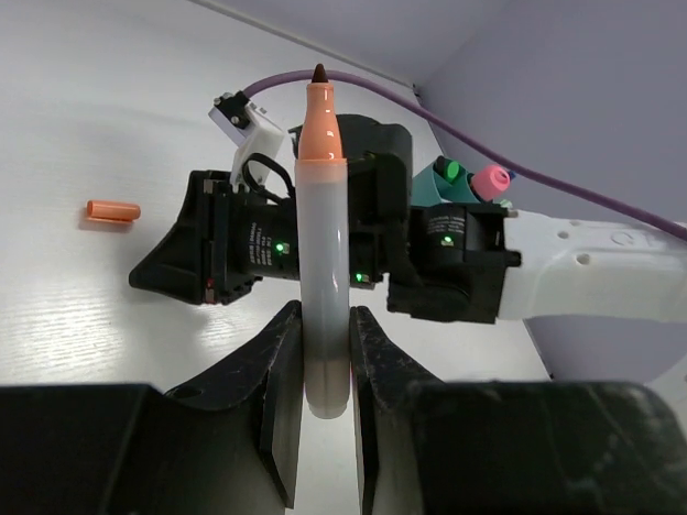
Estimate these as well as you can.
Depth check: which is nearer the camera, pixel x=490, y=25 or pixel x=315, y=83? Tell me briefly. It's pixel x=315, y=83.
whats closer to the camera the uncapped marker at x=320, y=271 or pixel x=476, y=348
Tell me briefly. The uncapped marker at x=320, y=271 is nearer.
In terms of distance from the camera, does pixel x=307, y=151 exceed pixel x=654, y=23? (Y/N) N
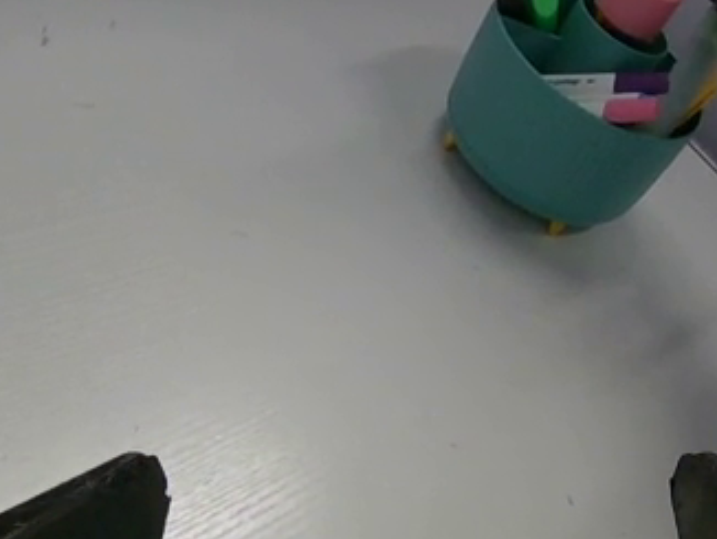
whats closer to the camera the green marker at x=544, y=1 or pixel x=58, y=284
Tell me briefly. Pixel x=58, y=284 is nearer.
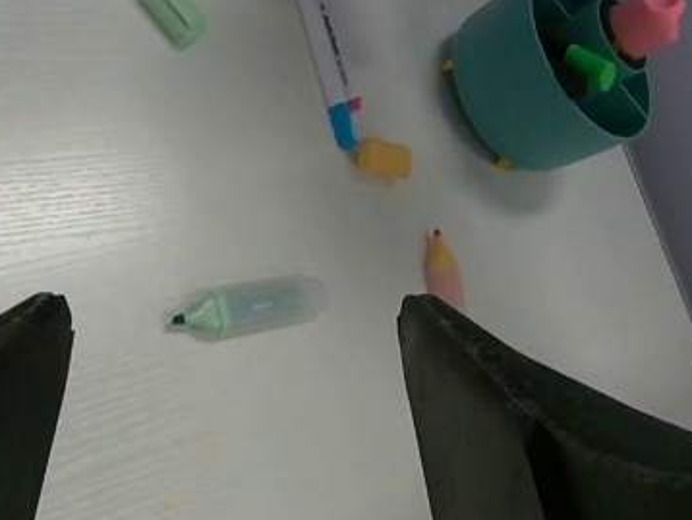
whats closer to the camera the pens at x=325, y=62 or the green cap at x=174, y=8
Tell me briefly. The green cap is nearer.
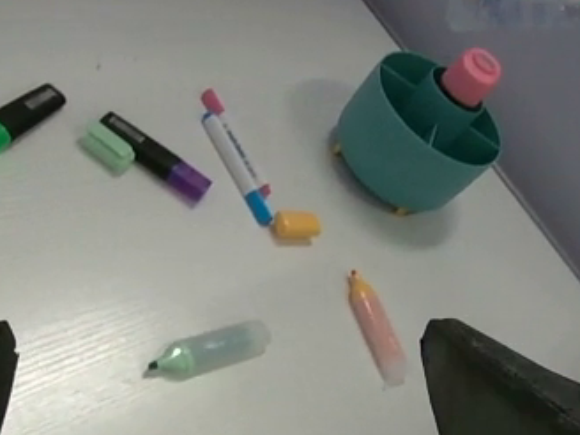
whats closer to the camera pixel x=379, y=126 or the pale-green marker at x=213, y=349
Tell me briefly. The pale-green marker at x=213, y=349 is nearer.
